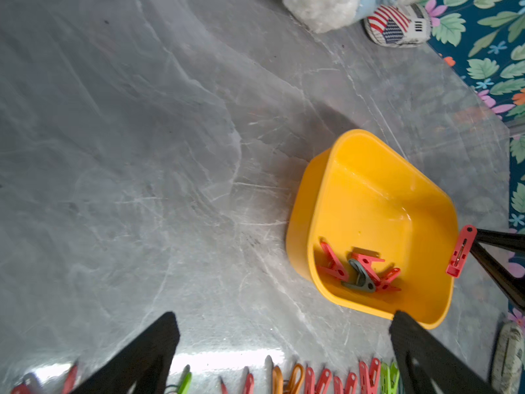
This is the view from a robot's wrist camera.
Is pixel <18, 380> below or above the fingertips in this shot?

Below.

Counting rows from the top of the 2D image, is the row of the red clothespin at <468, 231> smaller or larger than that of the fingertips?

Smaller.

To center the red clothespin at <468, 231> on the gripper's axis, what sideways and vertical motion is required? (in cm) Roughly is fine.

18 cm to the right and 4 cm down.

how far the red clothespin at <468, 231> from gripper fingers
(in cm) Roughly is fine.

22 cm.

